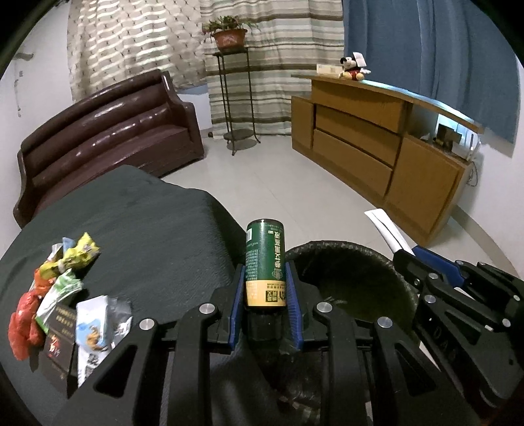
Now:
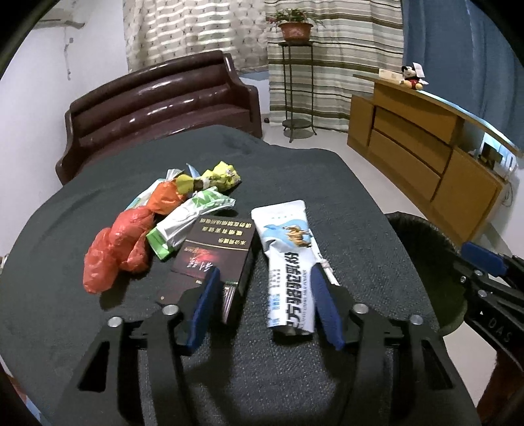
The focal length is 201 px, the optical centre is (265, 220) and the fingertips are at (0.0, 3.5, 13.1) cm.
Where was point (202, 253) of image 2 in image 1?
[55, 340]
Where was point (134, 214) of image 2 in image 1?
[27, 299]
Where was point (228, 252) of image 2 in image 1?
[65, 342]
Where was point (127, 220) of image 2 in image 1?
[23, 305]
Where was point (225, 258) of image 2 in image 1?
[64, 348]
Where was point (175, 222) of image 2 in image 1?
[45, 309]
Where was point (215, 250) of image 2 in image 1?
[60, 338]
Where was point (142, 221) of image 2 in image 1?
[30, 306]
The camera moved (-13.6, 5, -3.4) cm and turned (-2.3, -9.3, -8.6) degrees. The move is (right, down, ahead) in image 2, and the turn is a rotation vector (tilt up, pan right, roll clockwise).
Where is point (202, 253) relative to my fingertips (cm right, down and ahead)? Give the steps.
In image 1: (55, 340)
Lens distortion: too large to triangulate
Depth by eye ≈ 13.5 cm
Right of the camera ≈ -4.4 cm
Down from the camera ≈ 2.4 cm
From the fingertips = (right, down, depth) − fingertips = (-4.4, 2.4, 13.5) − (0.0, 3.5, 13.1) = (-4.4, -1.1, 0.4) cm
Between the fingers? maybe
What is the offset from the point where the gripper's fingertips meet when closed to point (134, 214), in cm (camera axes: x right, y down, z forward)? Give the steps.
In image 1: (27, 299)
Lens distortion: too large to triangulate
Depth by eye ≈ 15.4 cm
Right of the camera ≈ -11.9 cm
Down from the camera ≈ -0.5 cm
From the fingertips = (right, down, depth) − fingertips = (-11.9, -0.5, 15.4) − (0.0, 3.5, 13.1) = (-11.9, -4.0, 2.3) cm
Between the fingers? no
